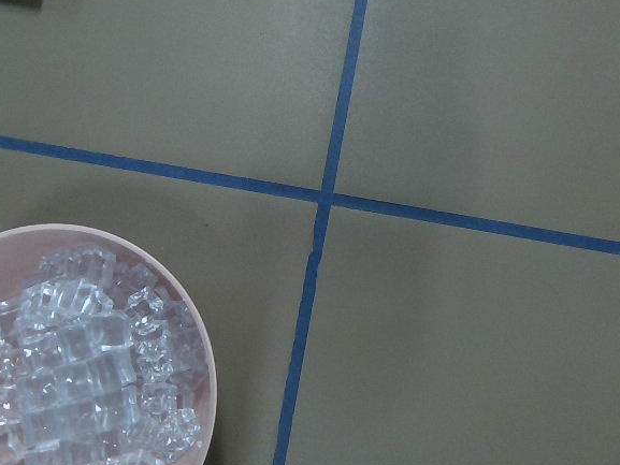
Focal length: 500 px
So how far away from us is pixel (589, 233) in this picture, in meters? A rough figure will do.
Roughly 0.40 m from the viewpoint.
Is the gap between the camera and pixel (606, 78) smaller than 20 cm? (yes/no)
no
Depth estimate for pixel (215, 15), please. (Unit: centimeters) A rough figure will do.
Close to 41 cm.
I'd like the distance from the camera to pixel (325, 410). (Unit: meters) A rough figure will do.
It's roughly 0.38 m from the lens.
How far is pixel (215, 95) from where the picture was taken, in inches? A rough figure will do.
Roughly 16 in from the viewpoint.
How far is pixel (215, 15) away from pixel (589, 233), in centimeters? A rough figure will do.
That's roughly 35 cm.
